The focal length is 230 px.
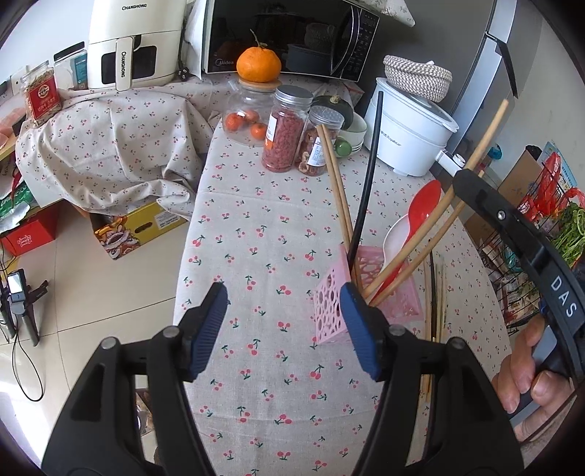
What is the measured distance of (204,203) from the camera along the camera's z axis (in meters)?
0.32

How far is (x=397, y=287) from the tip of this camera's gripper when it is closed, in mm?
120

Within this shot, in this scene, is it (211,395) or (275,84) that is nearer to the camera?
(211,395)

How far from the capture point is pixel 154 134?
411mm

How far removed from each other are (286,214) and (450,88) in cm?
64.7

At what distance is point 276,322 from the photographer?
0.785 feet

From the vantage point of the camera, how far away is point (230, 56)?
0.36 metres

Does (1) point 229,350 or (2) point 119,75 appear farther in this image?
(2) point 119,75

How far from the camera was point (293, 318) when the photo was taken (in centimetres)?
24.6

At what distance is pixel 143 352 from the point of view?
66 mm

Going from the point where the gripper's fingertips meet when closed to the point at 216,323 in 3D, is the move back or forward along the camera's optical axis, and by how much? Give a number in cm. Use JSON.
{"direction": "back", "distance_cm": 3.2}

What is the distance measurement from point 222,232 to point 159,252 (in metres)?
0.41

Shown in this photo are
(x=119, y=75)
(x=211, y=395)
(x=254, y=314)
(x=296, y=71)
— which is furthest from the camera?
(x=296, y=71)

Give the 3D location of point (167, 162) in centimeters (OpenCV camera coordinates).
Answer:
(-28.7, -17.0, 49.2)

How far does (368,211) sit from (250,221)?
0.21 m

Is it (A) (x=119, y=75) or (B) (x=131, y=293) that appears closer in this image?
(A) (x=119, y=75)

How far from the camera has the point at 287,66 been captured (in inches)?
17.31

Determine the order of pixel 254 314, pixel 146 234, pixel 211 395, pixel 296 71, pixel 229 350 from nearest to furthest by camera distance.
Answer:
pixel 211 395 < pixel 229 350 < pixel 254 314 < pixel 296 71 < pixel 146 234

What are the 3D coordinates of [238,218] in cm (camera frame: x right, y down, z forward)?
(-6.2, -1.7, 31.4)

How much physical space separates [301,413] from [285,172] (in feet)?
1.21

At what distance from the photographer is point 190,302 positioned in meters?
0.23

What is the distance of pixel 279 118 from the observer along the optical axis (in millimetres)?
311

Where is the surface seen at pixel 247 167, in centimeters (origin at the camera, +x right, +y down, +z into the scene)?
(-6.2, -11.1, 38.4)

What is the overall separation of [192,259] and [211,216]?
2.82 inches

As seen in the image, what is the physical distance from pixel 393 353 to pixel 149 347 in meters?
0.09

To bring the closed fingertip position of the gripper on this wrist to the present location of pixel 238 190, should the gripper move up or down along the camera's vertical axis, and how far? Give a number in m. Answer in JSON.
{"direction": "up", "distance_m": 0.097}

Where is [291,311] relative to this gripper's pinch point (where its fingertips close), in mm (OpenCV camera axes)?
(11, 59, 121)
